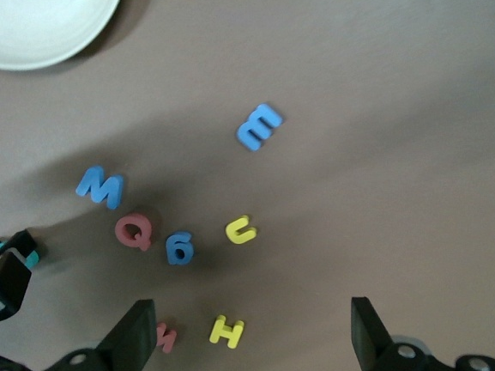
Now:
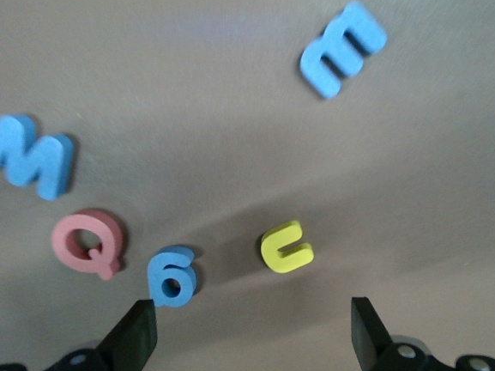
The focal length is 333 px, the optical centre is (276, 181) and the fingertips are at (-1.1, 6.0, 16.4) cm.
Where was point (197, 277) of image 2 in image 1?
[193, 247]
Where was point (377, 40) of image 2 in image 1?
[276, 121]
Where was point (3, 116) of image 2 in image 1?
[88, 167]
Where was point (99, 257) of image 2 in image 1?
[139, 238]
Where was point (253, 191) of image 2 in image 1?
[220, 199]
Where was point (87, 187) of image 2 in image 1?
[132, 201]
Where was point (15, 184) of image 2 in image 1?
[95, 201]
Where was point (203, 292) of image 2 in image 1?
[197, 255]
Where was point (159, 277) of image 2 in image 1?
[173, 248]
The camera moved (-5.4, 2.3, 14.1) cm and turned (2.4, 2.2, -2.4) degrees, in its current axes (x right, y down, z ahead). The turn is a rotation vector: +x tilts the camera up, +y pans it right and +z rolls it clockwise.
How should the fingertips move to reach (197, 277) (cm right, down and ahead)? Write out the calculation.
Same point in image 1: (193, 247)
Lens distortion: small
With the camera's turn undone = (193, 247) rotated by (-2.4, -2.2, 2.4) degrees = (175, 259)
Shift in x = 175 − 197 = -22 px
Pixels from centre = 175 − 276 = -101 px
Depth = (focal length × move right − pixels from centre × move ahead) ÷ shift = (333 × (-5.4) − (-101) × 14.1) ÷ (-22) = (-1798.2 − (-1424.1)) ÷ (-22) = -374.1 ÷ (-22) = 17.0 cm
Right of the camera = (x − centre x) × depth ÷ focal length = (197 − 276) × 17.0 ÷ 333 = -4.0 cm
Down from the camera = (y − centre y) × depth ÷ focal length = (277 − 181) × 17.0 ÷ 333 = 4.9 cm
From the fingertips = (right, down, depth) − fingertips = (-4.0, 4.9, 17.0) − (-1.1, 6.0, 16.4) = (-2.9, -1.1, 0.6) cm
Between the fingers? maybe
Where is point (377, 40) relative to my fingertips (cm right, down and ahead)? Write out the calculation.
Same point in image 1: (276, 121)
Lens distortion: small
With the camera's turn undone = (276, 121) rotated by (-2.4, -2.2, 2.4) degrees = (265, 135)
Shift in x = 265 − 377 = -112 px
Pixels from centre = 265 − 276 = -11 px
Depth = (focal length × move right − pixels from centre × move ahead) ÷ shift = (333 × (-5.4) − (-11) × 14.1) ÷ (-112) = (-1798.2 − (-155.1)) ÷ (-112) = -1643.1 ÷ (-112) = 14.7 cm
Right of the camera = (x − centre x) × depth ÷ focal length = (377 − 276) × 14.7 ÷ 333 = 4.5 cm
Down from the camera = (y − centre y) × depth ÷ focal length = (40 − 181) × 14.7 ÷ 333 = -6.2 cm
From the fingertips = (right, down, depth) − fingertips = (4.5, -6.2, 14.7) − (-1.1, 6.0, 16.4) = (5.6, -12.2, -1.7) cm
Between the fingers? no
